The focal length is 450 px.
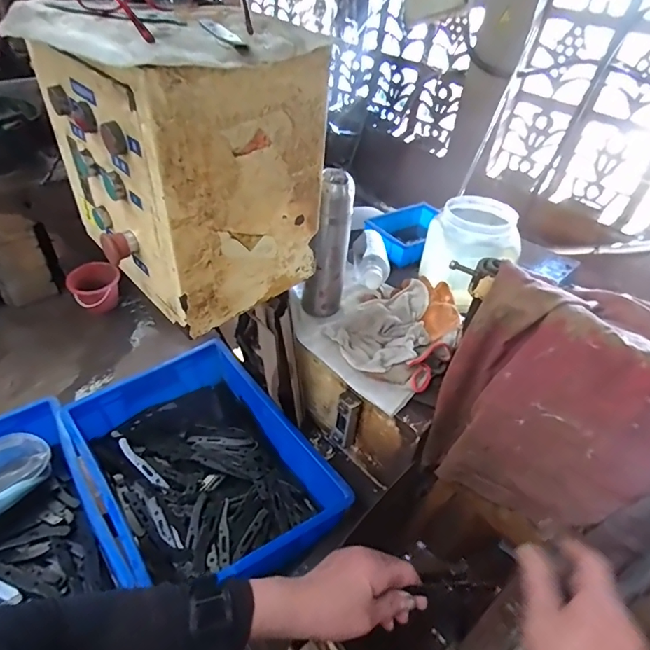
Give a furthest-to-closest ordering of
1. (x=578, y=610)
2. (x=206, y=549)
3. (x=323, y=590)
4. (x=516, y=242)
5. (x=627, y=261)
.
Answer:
(x=627, y=261) > (x=516, y=242) > (x=206, y=549) > (x=323, y=590) > (x=578, y=610)

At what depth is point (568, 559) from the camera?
0.357 metres

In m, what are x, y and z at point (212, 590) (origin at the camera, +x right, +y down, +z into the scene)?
(-0.097, 0.225, 0.393)

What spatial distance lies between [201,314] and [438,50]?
8.355 ft

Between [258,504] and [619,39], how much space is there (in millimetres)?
2279

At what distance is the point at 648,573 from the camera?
41.7 cm

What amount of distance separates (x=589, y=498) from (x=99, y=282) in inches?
75.82

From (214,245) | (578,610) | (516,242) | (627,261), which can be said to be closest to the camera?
(578,610)

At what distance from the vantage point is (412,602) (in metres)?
0.445

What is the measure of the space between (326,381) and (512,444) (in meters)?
0.320

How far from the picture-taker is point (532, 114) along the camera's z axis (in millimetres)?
2181

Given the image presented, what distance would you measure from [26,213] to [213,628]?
184.4 cm

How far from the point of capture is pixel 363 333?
0.664 metres

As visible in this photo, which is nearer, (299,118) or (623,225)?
(299,118)

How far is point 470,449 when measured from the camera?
20.63 inches

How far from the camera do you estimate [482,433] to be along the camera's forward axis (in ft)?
1.690

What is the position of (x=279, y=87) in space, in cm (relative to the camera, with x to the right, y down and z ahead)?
(-4.4, -22.4, 41.2)

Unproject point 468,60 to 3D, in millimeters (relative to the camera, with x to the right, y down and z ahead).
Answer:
(754, -1392, 2319)

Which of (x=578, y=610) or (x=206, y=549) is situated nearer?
(x=578, y=610)

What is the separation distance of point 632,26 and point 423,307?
1963 millimetres

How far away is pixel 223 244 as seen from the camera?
0.469 metres

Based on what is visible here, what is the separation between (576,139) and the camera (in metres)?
2.087

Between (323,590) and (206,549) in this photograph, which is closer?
(323,590)
